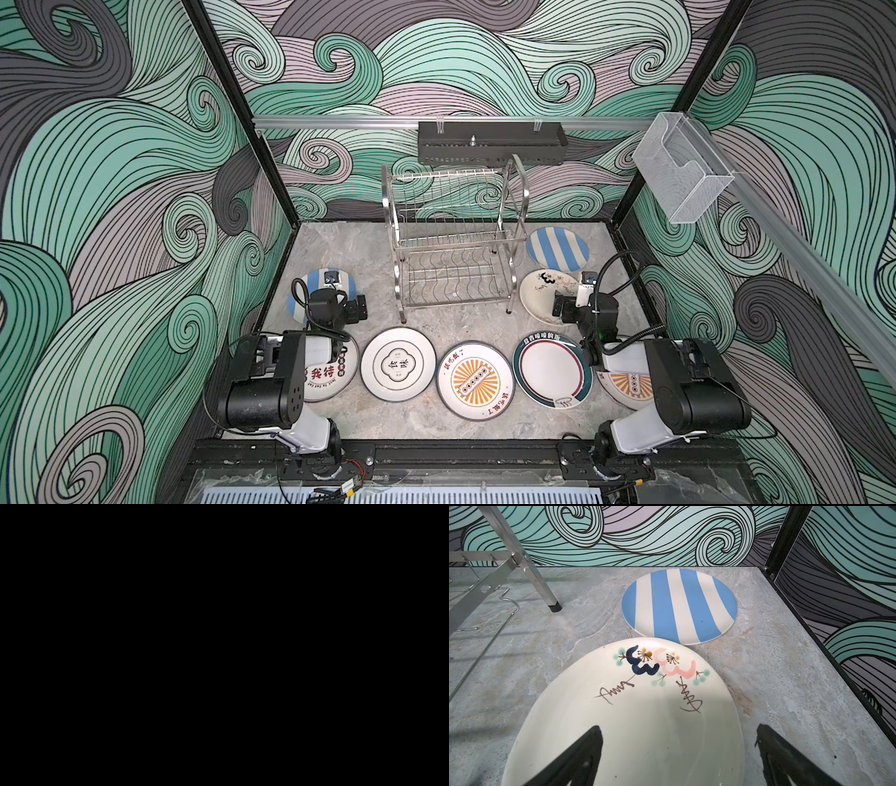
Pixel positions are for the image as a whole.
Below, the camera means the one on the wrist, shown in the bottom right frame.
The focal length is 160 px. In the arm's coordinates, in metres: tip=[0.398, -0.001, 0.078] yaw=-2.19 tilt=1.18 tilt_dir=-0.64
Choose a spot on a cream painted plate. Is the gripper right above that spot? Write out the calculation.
Cream painted plate: pixel (630, 712)
Going straight down, the gripper lands at: (672, 754)
Gap right in the image ≈ -0.048 m
Gap up in the image ≈ 0.037 m
Image right, in the arm's axes = (cos(yaw), sin(yaw)) = (cos(-2.19), sin(-2.19)) = (-0.580, -0.814)
Image up, in the arm's axes = (-sin(yaw), cos(yaw)) = (0.814, -0.580)
Move = gap right * image right + gap up * image up = -0.048 * (-0.580, -0.814) + 0.037 * (0.814, -0.580) = (0.058, 0.018) m
Goal = tip + move = (0.398, -0.001) + (0.058, 0.018) = (0.456, 0.017) m
Distance to move = sqrt(0.058^2 + 0.018^2) = 0.061 m
Lined up (within 0.02 m)? 0.061 >= 0.02, so no
